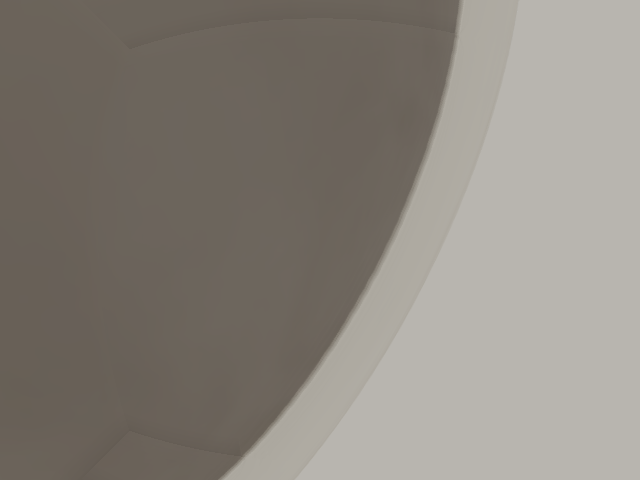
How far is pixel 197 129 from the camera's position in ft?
0.346

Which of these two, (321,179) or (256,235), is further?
(321,179)

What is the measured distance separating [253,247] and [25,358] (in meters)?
0.148

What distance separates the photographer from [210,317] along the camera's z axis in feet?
0.558

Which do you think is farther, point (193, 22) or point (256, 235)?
point (256, 235)

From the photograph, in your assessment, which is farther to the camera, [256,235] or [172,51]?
[256,235]

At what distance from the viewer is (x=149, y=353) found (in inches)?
5.18

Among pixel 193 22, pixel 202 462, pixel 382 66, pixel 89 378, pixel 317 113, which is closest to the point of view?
pixel 193 22

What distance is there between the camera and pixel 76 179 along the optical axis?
0.069 m

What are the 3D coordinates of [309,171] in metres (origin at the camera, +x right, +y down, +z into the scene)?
(-0.007, -0.049, 0.196)

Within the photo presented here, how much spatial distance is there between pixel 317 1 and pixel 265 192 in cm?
11.9

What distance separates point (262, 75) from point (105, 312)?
0.438ft

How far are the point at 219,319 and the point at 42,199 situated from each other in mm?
140

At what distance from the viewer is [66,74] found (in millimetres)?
50

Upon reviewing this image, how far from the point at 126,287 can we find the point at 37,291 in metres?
0.043

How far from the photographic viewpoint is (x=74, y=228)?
7.5cm

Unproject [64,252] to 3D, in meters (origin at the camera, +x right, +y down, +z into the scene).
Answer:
(-0.094, 0.005, 0.074)

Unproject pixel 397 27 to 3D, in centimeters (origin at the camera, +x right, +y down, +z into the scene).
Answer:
(7.1, -19.6, 20.2)

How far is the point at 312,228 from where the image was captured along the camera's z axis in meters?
0.241

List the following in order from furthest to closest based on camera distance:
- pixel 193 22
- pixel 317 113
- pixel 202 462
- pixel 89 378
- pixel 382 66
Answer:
pixel 202 462 > pixel 382 66 > pixel 317 113 > pixel 89 378 > pixel 193 22

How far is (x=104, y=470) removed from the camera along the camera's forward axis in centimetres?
11.5

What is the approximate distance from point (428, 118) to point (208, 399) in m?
0.500

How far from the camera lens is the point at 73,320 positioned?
84 mm
